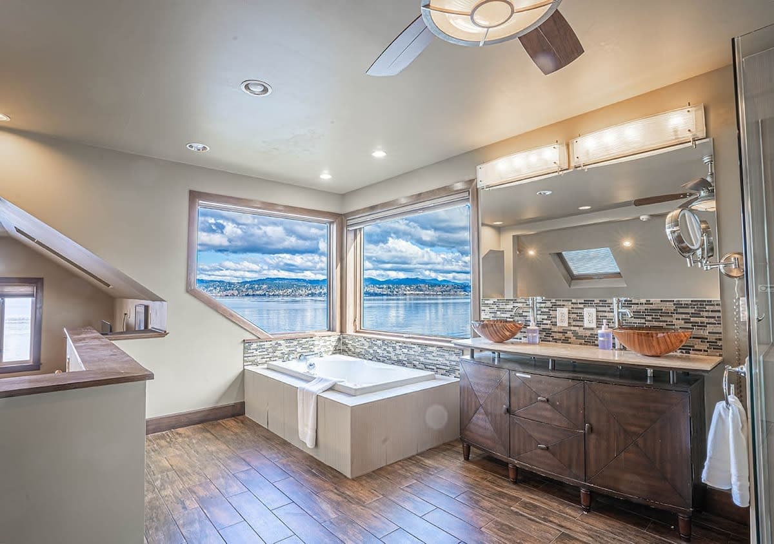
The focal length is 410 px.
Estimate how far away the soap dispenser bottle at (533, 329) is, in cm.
315.6
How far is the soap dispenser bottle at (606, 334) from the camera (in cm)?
276.0
